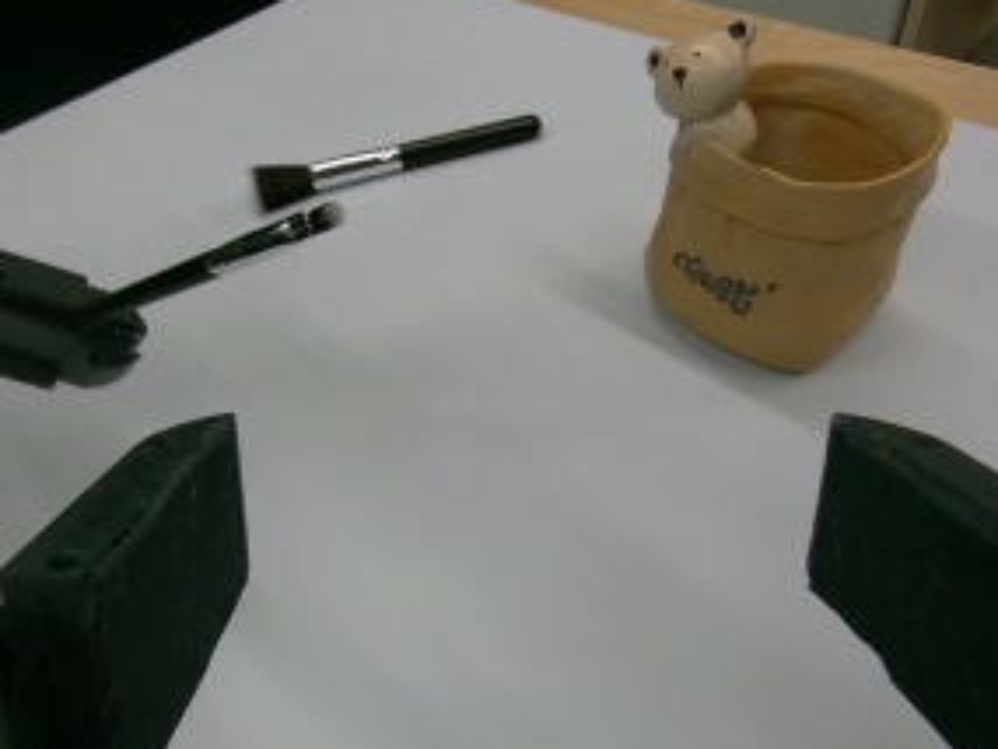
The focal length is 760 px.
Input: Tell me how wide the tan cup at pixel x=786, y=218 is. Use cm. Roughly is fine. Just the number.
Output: 7
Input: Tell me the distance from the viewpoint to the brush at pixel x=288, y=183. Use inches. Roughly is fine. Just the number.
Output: 15
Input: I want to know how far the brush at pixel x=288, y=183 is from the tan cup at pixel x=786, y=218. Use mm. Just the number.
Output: 242
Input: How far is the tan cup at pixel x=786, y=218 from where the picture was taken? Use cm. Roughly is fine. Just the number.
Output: 22
